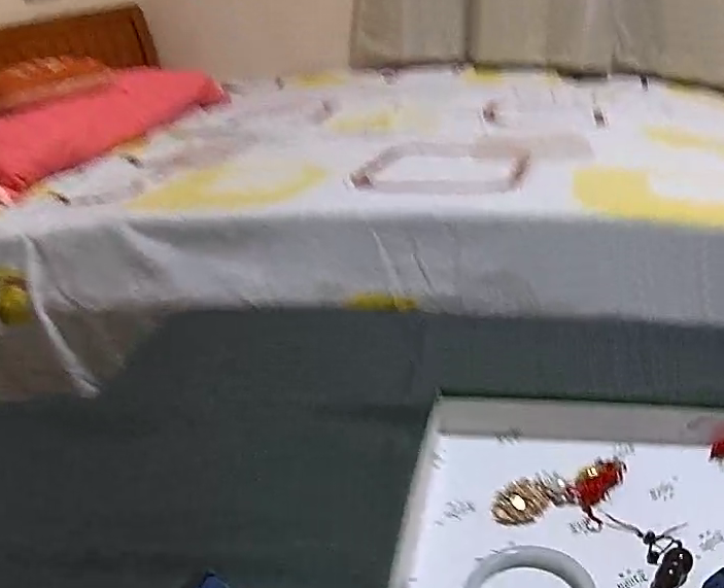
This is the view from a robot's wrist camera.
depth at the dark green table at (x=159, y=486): 0.398 m
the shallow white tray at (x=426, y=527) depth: 0.340 m
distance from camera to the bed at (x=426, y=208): 0.653 m
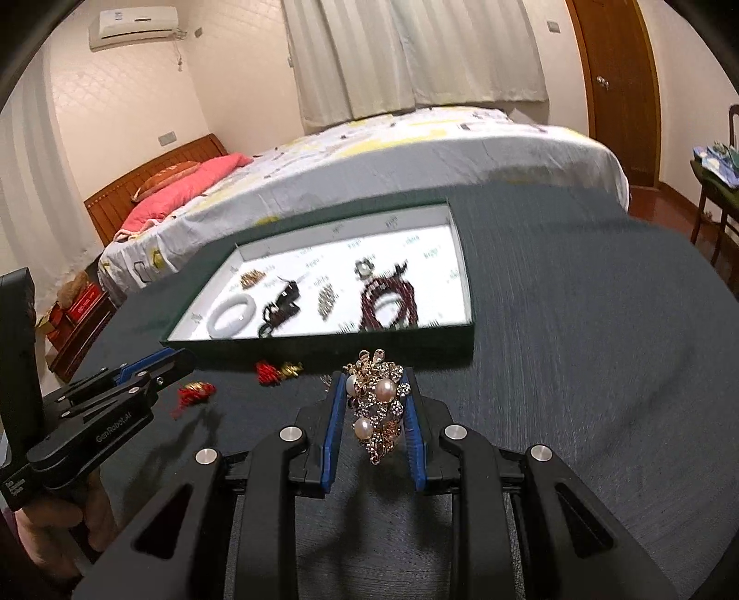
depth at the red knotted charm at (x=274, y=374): 0.218 m
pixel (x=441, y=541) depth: 0.108 m
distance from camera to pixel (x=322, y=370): 0.219 m
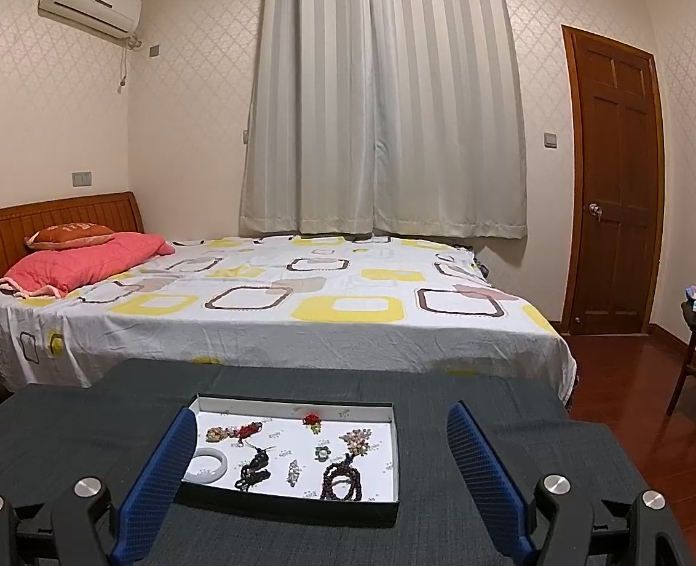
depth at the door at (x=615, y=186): 1.928 m
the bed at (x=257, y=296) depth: 1.026 m
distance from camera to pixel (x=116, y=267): 1.427 m
